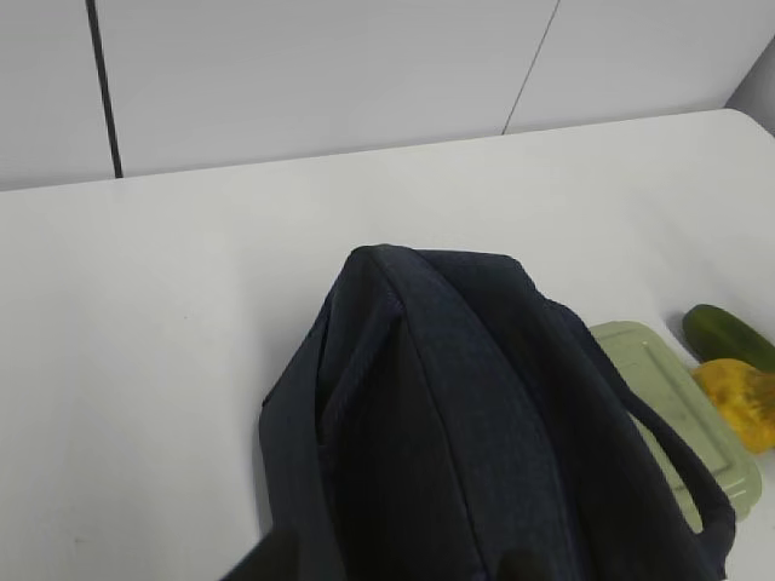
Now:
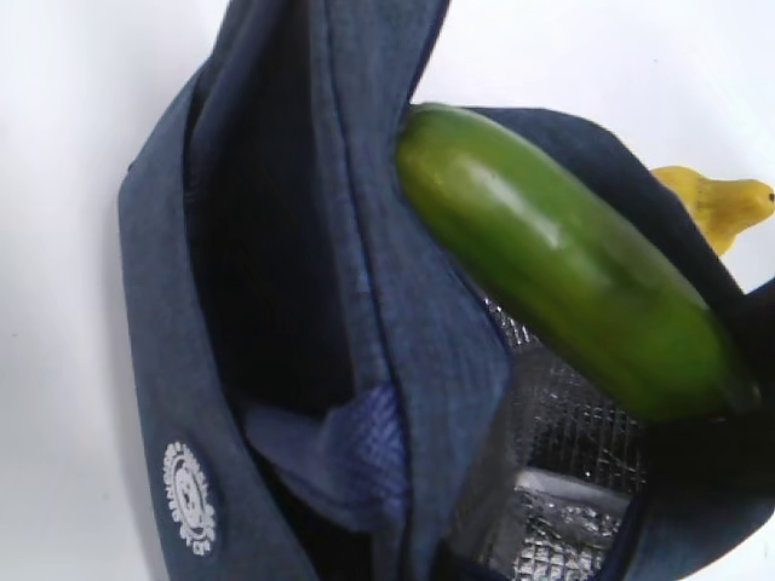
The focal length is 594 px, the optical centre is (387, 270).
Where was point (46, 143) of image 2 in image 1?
[234, 334]
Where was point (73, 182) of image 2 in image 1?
[249, 360]
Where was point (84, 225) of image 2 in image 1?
[255, 392]
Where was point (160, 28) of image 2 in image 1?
[312, 252]
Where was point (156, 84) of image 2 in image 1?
[308, 290]
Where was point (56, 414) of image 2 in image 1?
[228, 534]
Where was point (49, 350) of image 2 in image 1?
[226, 484]
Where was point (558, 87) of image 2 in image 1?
[621, 281]
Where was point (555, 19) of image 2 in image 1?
[614, 227]
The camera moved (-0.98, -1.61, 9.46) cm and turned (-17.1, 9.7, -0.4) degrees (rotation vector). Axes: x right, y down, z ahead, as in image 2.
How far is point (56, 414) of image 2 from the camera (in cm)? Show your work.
Same point in image 1: (228, 534)
Lens distortion: small
Corrected for the turn = (228, 534) rotated by (17.1, -9.7, 0.4) degrees = (131, 349)
Shift in x = 131 − 56 = 75 px
Pixels from centre = 131 − 387 = -256 px
Depth = (focal length × move right − pixels from centre × move ahead) ÷ shift = (594 × (-0.98) − (-256) × 9.46) ÷ 75 = (-582.12 − (-2421.76)) ÷ 75 = 1839.64 ÷ 75 = 24.5 cm
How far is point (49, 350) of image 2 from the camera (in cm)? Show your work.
Same point in image 1: (226, 484)
Lens distortion: small
Corrected for the turn = (226, 484) rotated by (17.1, -9.7, 0.4) degrees = (124, 303)
Shift in x = 124 − 49 = 75 px
Pixels from centre = 124 − 387 = -263 px
Depth = (focal length × move right − pixels from centre × move ahead) ÷ shift = (594 × (-0.98) − (-263) × 9.46) ÷ 75 = (-582.12 − (-2487.98)) ÷ 75 = 1905.86 ÷ 75 = 25.4 cm
